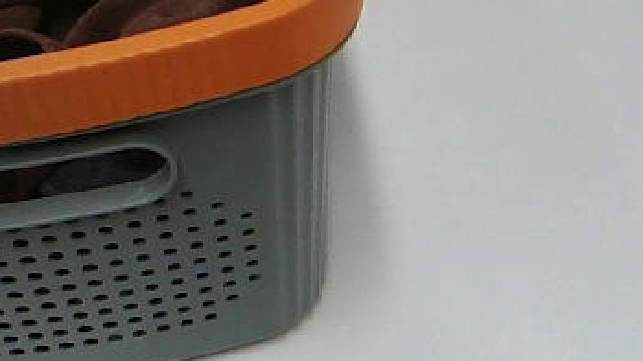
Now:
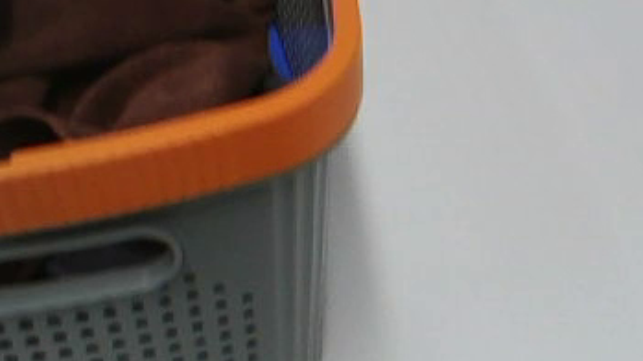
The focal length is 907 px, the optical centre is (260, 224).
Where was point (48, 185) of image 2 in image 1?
[36, 89]
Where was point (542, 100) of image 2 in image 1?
[547, 30]
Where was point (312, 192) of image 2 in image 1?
[309, 104]
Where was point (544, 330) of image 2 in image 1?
[549, 257]
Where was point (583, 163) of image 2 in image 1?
[588, 91]
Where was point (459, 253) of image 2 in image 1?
[463, 183]
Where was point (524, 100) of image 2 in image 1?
[528, 30]
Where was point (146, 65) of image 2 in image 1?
out of view
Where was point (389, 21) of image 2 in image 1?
out of view
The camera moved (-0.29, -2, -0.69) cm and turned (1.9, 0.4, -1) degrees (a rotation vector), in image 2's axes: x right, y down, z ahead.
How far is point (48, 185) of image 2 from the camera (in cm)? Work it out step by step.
Match in image 1: (36, 89)
Lens distortion: small
With the camera's turn undone = (36, 89) rotated by (-1.9, -0.4, 1) degrees = (32, 115)
Disparity in y = 115 - 185 = -70 px
Pixels from centre = 115 - 224 = -109 px
Depth = (focal length * move down - pixels from centre * move ahead) / disparity = (907 * (-2) - (-109) * (-0.69)) / (-70) = (-1814 - 75.21) / (-70) = -1889.21 / (-70) = 27.0 cm
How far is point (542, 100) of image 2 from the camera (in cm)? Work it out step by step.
Match in image 1: (547, 30)
Lens distortion: small
With the camera's turn undone = (547, 30) rotated by (-1.9, -0.4, 1) degrees = (541, 67)
Disparity in y = 67 - 100 = -33 px
Pixels from centre = 67 - 224 = -157 px
Depth = (focal length * move down - pixels from centre * move ahead) / disparity = (907 * (-2) - (-157) * (-0.69)) / (-33) = (-1814 - 108.33) / (-33) = -1922.33 / (-33) = 58.3 cm
